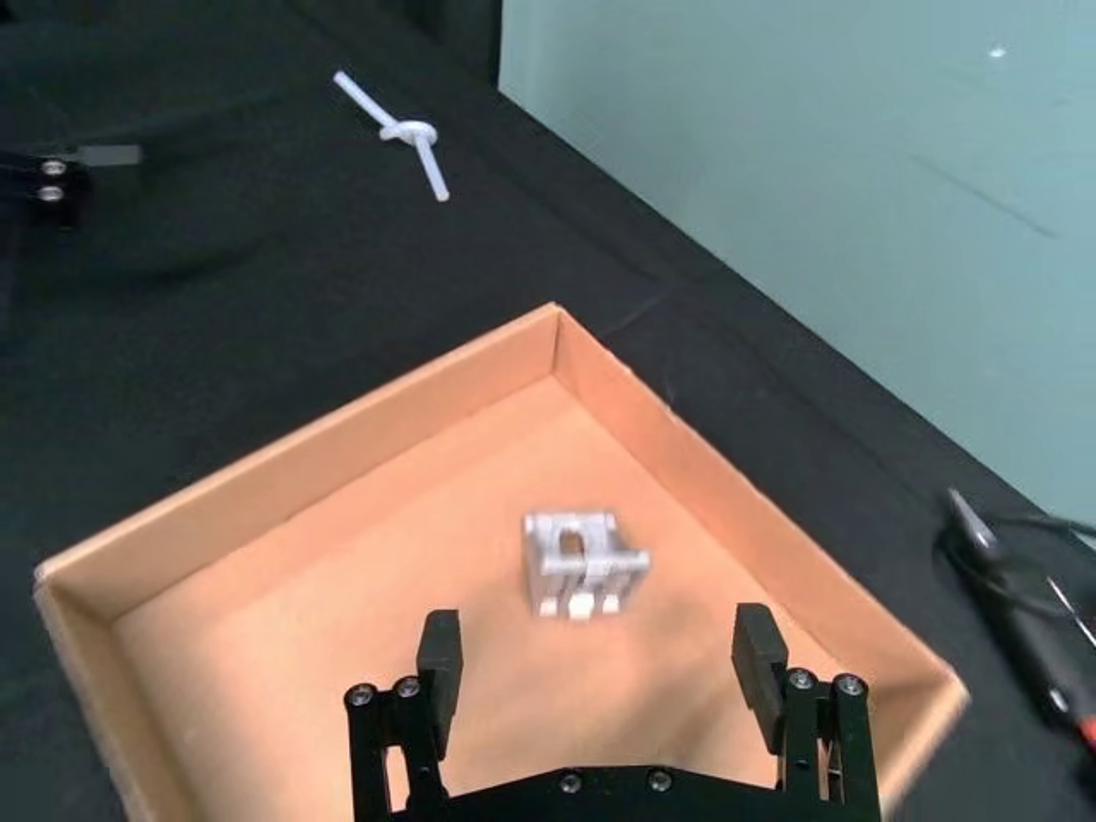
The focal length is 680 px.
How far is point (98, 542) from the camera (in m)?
0.202
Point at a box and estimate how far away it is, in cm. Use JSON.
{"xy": [214, 624], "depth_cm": 23.0}
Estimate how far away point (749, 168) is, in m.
0.684
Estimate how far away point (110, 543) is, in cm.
20.3
